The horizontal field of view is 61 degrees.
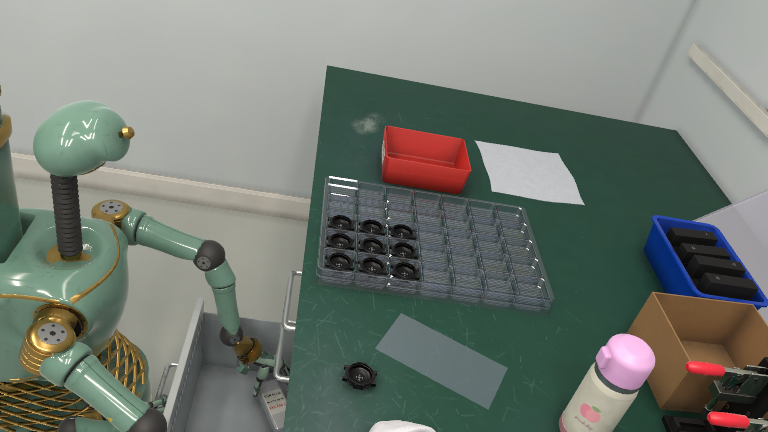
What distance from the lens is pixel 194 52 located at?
2.10 metres

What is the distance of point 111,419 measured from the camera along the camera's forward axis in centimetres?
115.8

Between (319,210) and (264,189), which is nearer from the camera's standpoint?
(319,210)

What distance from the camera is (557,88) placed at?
2196 mm

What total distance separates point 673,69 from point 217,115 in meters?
1.50

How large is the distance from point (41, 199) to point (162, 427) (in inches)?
56.41

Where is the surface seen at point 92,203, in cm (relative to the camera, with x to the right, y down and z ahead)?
(-103.3, -4.4, 232.3)

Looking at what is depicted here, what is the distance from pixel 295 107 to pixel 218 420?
106.7 cm

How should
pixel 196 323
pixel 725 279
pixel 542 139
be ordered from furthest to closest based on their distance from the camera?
pixel 542 139 → pixel 196 323 → pixel 725 279

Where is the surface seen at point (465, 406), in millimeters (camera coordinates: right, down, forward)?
(124, 291, 1000)

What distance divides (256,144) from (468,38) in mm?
812

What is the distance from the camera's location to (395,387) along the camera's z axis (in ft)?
3.28

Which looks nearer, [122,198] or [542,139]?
[542,139]

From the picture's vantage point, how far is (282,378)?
1342 millimetres

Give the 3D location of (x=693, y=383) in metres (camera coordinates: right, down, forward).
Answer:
(0.492, 0.266, 1.041)

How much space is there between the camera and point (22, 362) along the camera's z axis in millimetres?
1158

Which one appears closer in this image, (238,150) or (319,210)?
(319,210)

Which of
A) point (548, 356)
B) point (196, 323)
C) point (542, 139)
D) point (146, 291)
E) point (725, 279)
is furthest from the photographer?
point (146, 291)

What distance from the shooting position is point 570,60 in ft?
7.01

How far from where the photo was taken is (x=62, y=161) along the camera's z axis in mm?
1060

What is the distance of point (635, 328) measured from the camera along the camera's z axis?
46.47 inches

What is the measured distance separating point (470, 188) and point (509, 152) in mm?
236

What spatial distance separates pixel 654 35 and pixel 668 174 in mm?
576
